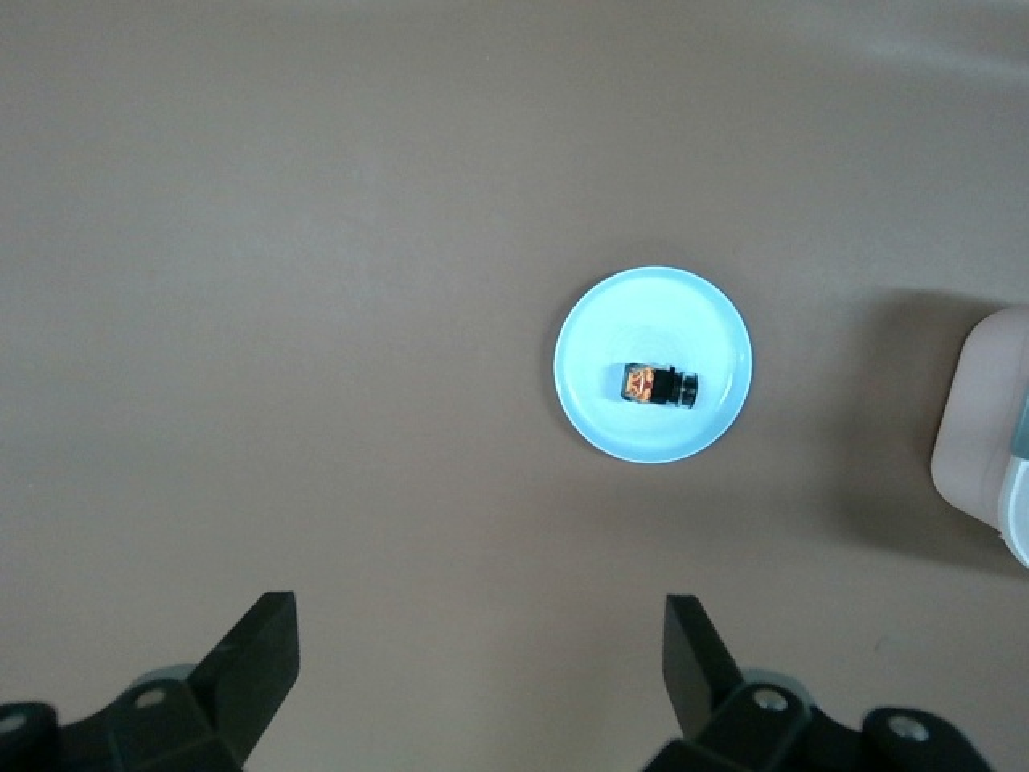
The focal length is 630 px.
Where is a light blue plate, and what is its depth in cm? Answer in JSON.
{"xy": [651, 307], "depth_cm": 59.5}
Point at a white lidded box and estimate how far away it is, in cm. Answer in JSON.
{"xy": [984, 418], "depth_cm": 52.1}
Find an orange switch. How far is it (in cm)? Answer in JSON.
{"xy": [653, 385], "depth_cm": 57.4}
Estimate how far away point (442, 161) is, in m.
0.59
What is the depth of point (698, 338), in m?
0.60
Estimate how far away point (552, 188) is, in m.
0.59
